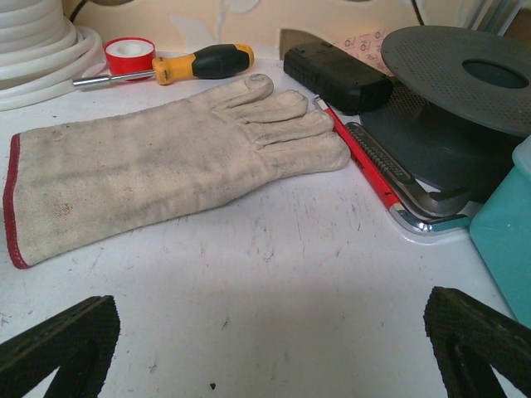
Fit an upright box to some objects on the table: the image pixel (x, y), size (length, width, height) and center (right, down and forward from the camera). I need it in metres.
1. beige fabric glove: [72, 186], [0.239, 0.126, 0.023], [-0.061, -0.040, 0.251] m

